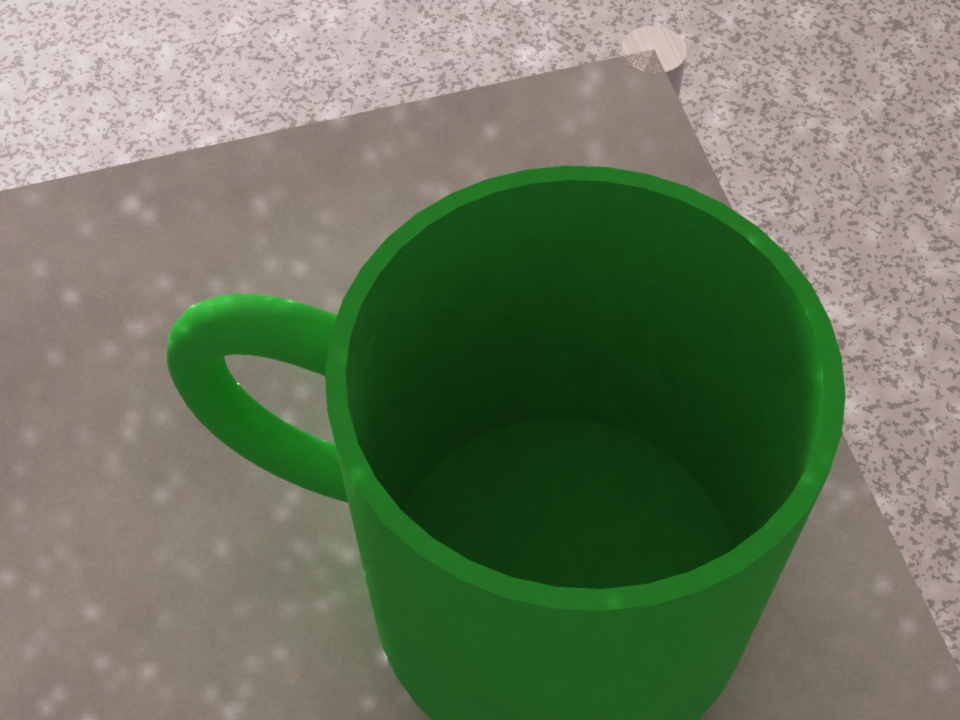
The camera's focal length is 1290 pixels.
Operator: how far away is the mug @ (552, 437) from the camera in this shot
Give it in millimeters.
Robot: Roughly 270 mm
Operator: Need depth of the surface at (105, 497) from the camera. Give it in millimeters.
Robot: Roughly 269 mm
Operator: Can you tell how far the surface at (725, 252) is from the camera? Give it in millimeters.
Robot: Roughly 206 mm
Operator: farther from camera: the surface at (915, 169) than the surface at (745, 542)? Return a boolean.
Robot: True
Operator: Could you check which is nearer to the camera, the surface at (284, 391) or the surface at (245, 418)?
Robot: The surface at (245, 418)
